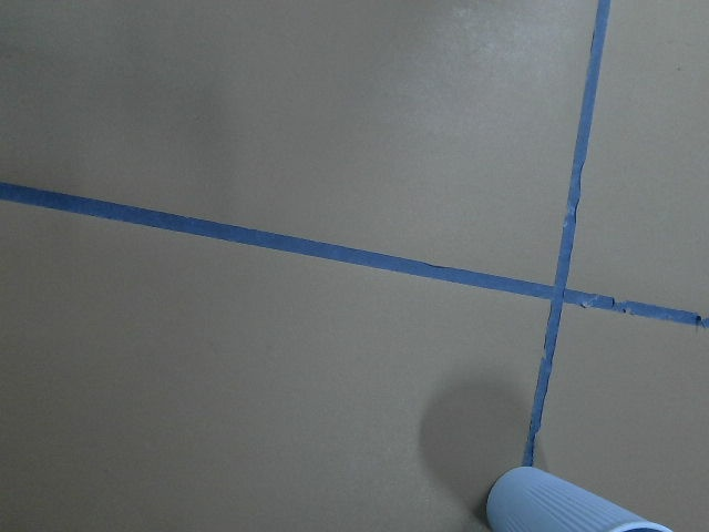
**Question:** How far does the spot at pixel 330,382 sit from the spot at pixel 658,355? In cm, please. Number only.
**Answer:** 25.7

**Question:** From this vantage point, how far off is the spot at pixel 137,215? In cm, please. Number only.
**Answer:** 30.8

**Question:** Does the camera see the spot at pixel 278,207 from a shorter distance than the spot at pixel 658,355? Return a boolean.
**Answer:** true

**Question:** What's the depth to the spot at pixel 366,315? In cm, please. Number only.
**Answer:** 34.3

**Question:** How much distance separates the camera from the spot at pixel 330,382? In cm, please. Number only.
**Answer:** 33.9

